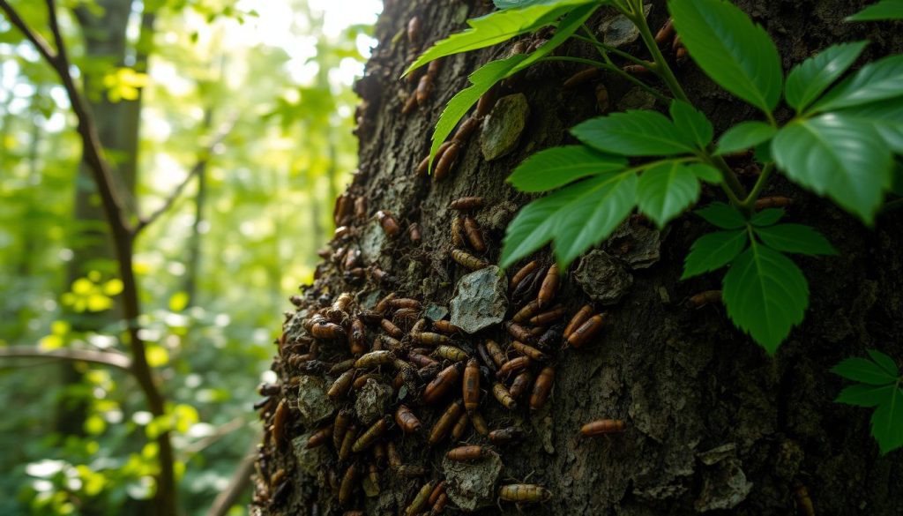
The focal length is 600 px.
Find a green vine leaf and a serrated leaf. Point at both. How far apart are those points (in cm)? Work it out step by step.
Green vine leaf: pixel (562, 168), depth: about 34.0 cm
Serrated leaf: pixel (634, 135), depth: about 33.3 cm
Gap across the image: about 4.2 cm
Depth gap = 34.0 - 33.3 = 0.7 cm
Total distance = sqrt(gap across the image^2 + depth gap^2) = sqrt(4.2^2 + 0.7^2) = 4.3 cm
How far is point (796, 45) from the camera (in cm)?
46.5
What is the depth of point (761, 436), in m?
0.402
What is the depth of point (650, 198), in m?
0.296
